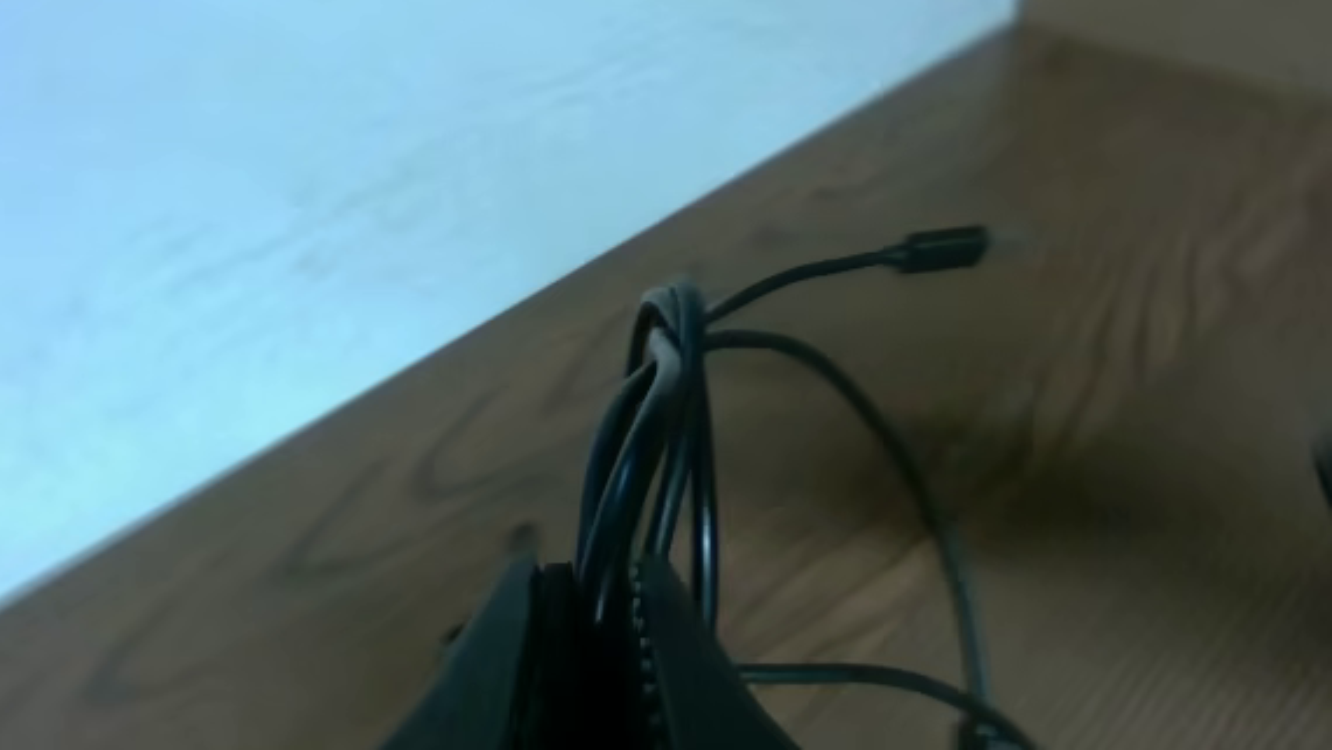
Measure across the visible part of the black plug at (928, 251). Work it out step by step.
Physical size ~ 7.6 cm
Edges: (888, 256), (988, 244)
Size in pixels = sqrt((988 - 888)**2 + (256 - 244)**2) = 101 px
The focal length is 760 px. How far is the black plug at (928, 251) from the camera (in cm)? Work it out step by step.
Distance = focal length * physical size / size in pixels = 760 * 7.6 / 101 = 57.2 cm
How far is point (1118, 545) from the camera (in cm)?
39.2
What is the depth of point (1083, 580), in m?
0.382
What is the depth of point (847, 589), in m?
0.397
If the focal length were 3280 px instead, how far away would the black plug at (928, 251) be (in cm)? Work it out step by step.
Distance = focal length * physical size / size in pixels = 3280 * 7.6 / 101 = 246.8 cm
